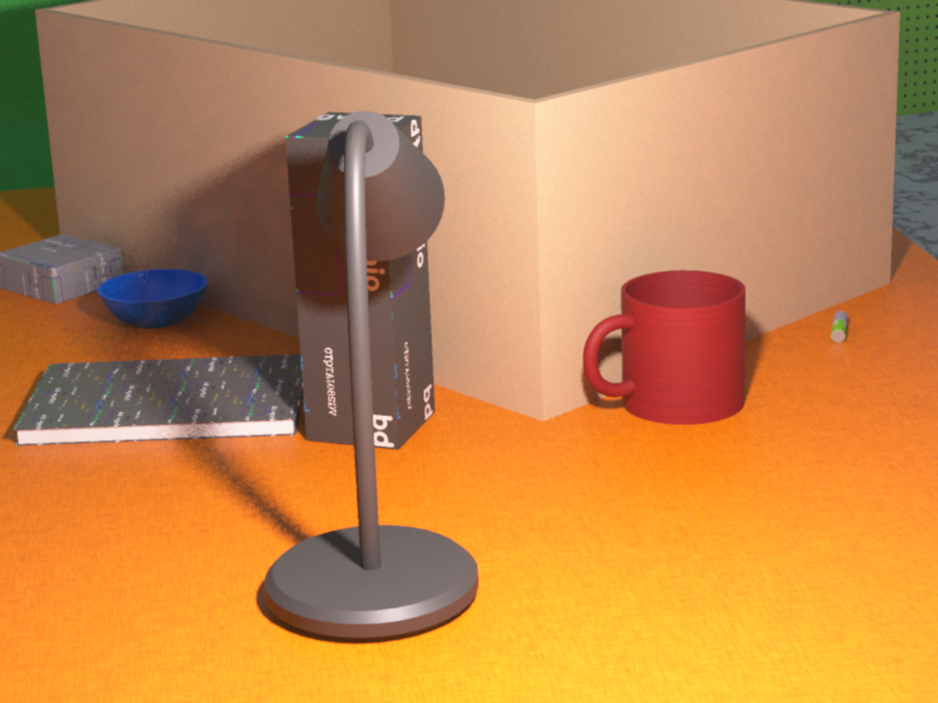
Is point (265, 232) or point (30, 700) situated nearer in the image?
point (30, 700)

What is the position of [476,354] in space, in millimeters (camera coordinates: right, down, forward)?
(5, 2, 1380)

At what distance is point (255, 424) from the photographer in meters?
1.338

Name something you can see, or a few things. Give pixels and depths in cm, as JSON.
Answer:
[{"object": "battery", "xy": [839, 326], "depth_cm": 147.5}, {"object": "book", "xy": [164, 400], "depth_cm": 137.6}]

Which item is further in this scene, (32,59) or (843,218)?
(32,59)

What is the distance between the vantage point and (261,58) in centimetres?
147.2

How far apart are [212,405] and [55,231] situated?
53.9 cm

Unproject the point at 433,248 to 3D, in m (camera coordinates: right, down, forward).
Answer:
(-0.025, -0.072, 1.384)

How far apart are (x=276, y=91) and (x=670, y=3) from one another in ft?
1.295

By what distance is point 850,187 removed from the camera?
5.033ft

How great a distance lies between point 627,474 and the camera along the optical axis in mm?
1256

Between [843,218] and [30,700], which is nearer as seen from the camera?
[30,700]

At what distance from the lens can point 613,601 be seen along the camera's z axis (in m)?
1.090

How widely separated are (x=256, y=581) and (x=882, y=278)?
0.675 meters

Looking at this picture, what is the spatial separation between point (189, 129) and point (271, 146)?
0.346 feet

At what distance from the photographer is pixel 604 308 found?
1.364 metres

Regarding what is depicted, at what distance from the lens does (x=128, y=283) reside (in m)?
1.601

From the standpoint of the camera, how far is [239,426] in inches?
52.69
